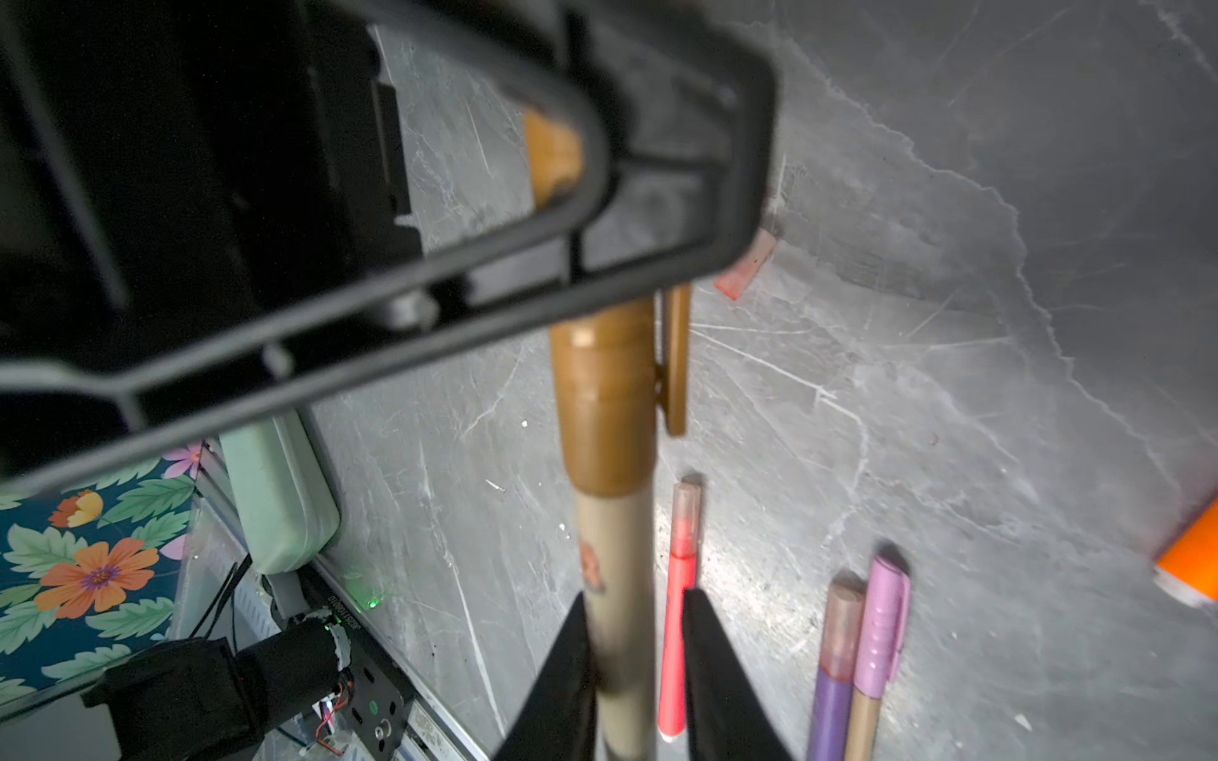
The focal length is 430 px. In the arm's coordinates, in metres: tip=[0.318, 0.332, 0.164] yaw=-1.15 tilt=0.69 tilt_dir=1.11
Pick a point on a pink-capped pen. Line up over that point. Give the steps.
Pink-capped pen: at (884, 619)
Spot straight below the gripper: (764, 481)
Error right in the image ≈ 0.052 m
Error up in the image ≈ -0.052 m
Image right, in the arm's axes = (cos(yaw), sin(yaw)) = (cos(-1.15), sin(-1.15)) = (0.408, -0.913)
Image up, in the arm's axes = (-sin(yaw), cos(yaw)) = (0.913, 0.408)
Move = error right × image right + error up × image up = 0.052 × (0.408, -0.913) + (-0.052) × (0.913, 0.408) = (-0.026, -0.069) m
Target = tip + move = (0.318, 0.332) + (-0.026, -0.069) = (0.292, 0.263) m
Length of the move = √((-0.026)² + (-0.069)²) = 0.074 m
Already lined up (within 0.02 m)? 0.074 ≥ 0.02, so no
